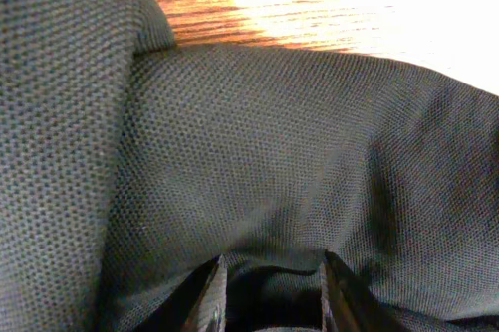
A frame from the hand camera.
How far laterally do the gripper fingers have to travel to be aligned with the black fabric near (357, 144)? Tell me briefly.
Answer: My estimate is 2.4 cm right.
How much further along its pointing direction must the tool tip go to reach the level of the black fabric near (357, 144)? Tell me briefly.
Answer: It's 1.4 cm.
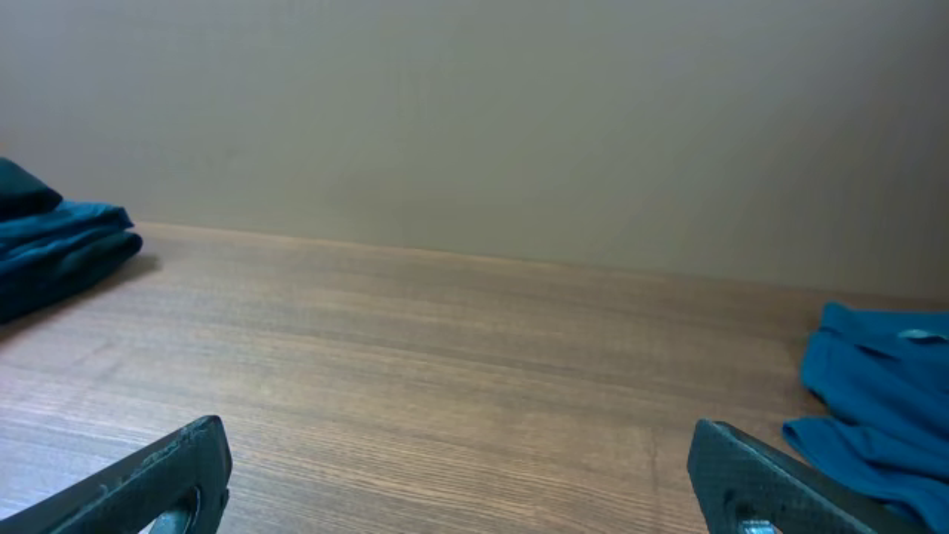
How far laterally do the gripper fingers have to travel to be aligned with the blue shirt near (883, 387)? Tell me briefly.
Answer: My estimate is 32.0 cm right.
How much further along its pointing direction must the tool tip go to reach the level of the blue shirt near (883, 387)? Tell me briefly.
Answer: It's 22.9 cm.
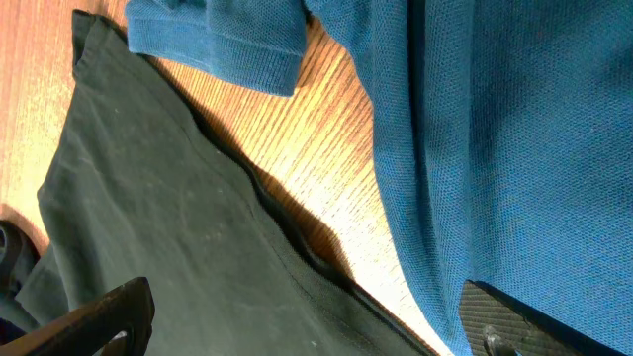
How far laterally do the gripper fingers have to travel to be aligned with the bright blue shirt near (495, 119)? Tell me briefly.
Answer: My estimate is 6.8 cm right.
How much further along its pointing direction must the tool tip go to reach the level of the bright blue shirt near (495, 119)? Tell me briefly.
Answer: It's 4.6 cm.
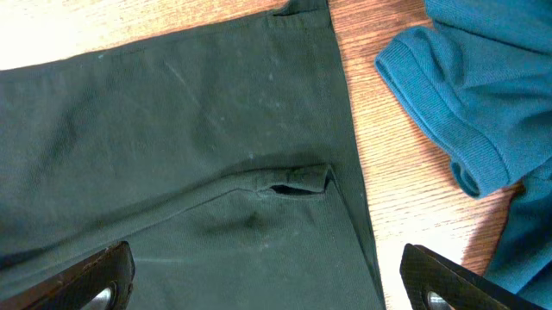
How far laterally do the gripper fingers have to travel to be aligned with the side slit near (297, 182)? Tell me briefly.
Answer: My estimate is 1.5 cm right.
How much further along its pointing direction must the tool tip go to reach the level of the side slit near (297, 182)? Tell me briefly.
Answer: It's 9.1 cm.
